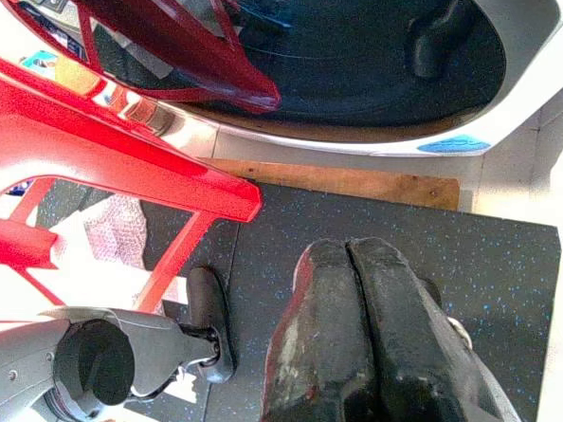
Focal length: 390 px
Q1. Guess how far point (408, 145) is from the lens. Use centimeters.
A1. 56cm

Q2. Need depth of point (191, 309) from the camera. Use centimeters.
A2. 67cm

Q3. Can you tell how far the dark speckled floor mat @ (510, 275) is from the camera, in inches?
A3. 22in

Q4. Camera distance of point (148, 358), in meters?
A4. 0.41m

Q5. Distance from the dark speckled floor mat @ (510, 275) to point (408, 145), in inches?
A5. 10in

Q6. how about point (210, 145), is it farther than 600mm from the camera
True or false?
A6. True

